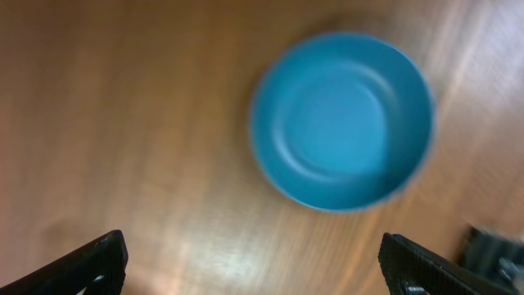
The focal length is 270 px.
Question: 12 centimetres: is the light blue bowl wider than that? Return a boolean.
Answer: true

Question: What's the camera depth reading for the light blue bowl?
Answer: From the viewpoint of this photo, the light blue bowl is 33.4 centimetres away.

